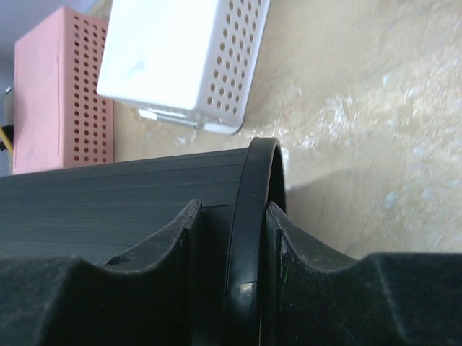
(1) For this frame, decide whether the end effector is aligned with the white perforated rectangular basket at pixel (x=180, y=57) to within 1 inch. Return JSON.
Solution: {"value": false}
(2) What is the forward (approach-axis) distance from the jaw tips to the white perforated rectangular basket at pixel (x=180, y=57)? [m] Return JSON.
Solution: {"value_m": 0.212}
